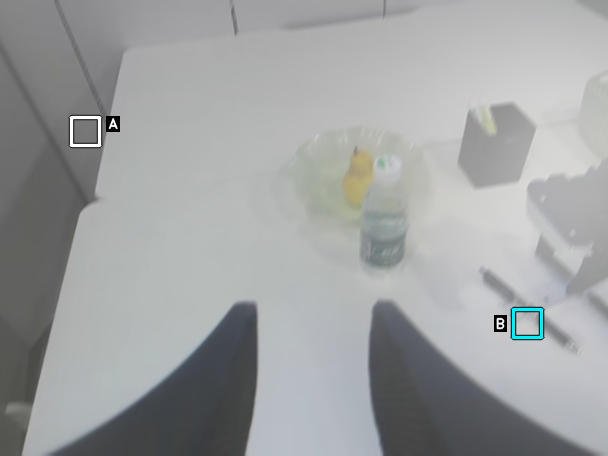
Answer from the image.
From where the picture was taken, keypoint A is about 135.7cm away.
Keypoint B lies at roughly 56.2cm from the camera.
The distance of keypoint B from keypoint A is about 125.4cm.
